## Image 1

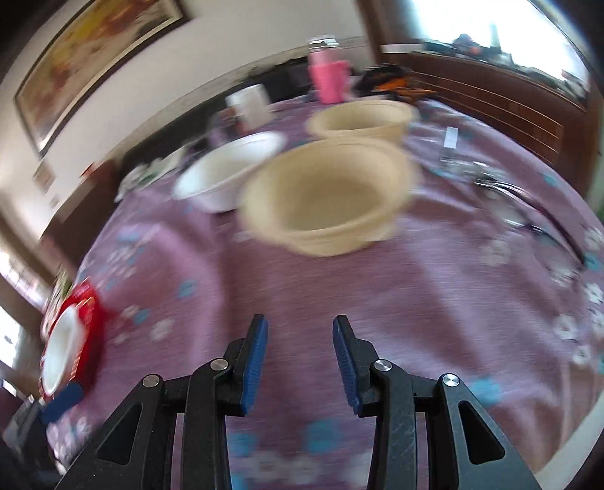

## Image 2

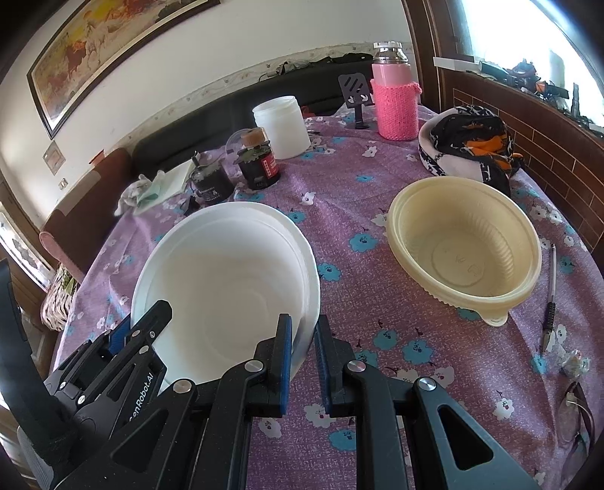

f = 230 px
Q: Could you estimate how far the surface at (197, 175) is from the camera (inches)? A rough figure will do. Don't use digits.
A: fourteen inches
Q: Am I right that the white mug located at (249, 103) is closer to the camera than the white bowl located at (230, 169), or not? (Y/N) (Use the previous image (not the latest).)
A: N
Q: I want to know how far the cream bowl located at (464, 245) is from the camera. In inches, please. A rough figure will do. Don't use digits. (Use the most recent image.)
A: seven inches
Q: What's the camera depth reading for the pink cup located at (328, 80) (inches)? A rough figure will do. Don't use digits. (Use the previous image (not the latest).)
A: seventeen inches
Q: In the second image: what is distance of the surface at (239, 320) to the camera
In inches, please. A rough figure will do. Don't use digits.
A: seven inches
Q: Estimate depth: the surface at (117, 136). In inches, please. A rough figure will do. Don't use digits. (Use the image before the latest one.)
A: fifty inches
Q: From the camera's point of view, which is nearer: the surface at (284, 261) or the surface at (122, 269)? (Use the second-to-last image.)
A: the surface at (284, 261)
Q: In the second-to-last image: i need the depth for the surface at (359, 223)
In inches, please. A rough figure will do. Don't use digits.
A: five inches
